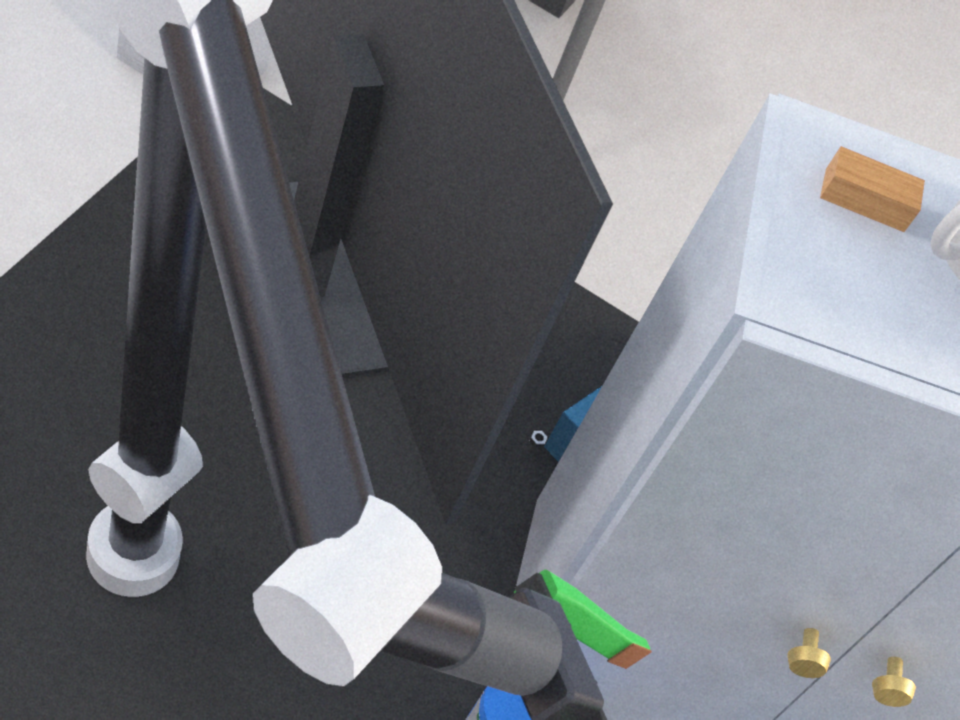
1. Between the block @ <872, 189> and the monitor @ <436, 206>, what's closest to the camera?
the block
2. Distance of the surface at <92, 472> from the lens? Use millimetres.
1052 mm
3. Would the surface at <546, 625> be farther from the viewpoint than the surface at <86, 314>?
no
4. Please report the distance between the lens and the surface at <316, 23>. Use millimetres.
1274 mm
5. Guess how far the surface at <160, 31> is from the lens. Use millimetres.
708 mm
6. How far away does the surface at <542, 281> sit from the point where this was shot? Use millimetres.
941 mm
